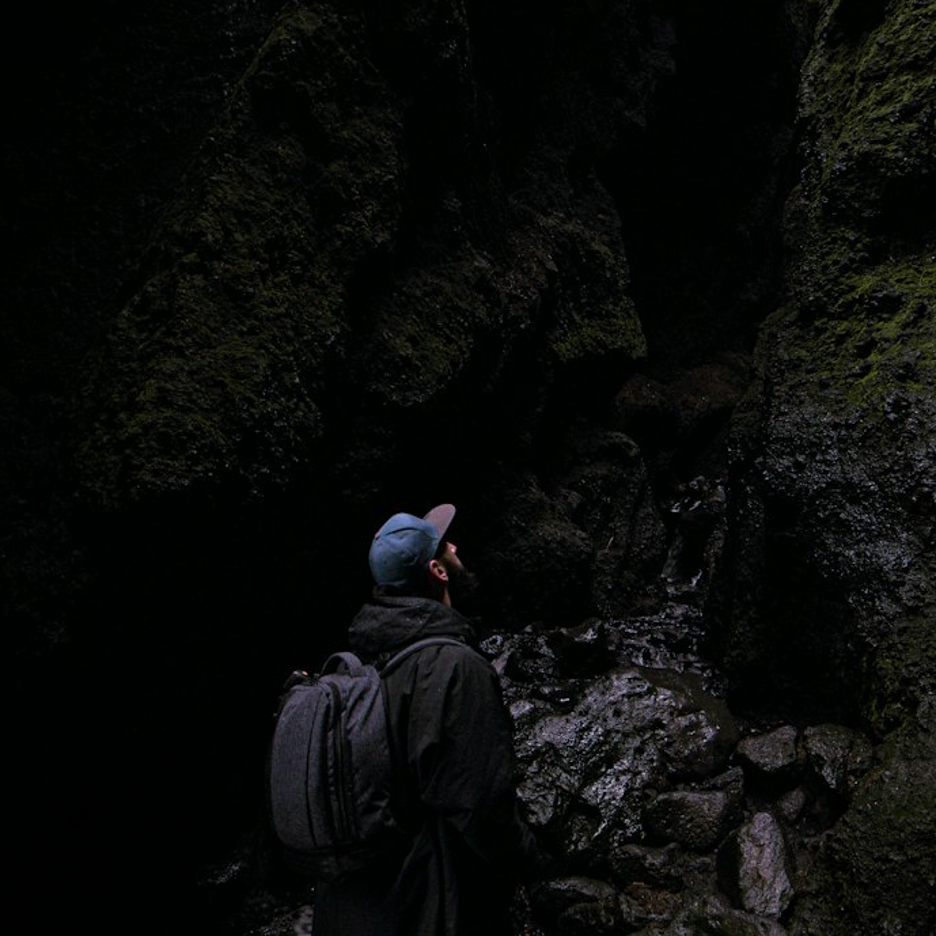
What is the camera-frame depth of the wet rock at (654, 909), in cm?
409.4
